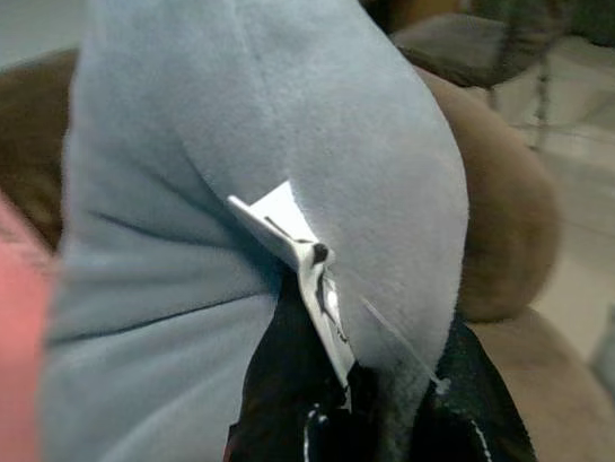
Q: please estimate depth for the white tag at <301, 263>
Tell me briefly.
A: The camera is 6.9 centimetres from the white tag at <301, 263>.
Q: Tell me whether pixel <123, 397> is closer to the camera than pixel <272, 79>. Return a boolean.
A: False
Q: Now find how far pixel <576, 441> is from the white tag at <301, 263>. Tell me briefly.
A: Roughly 55.6 centimetres in a straight line.
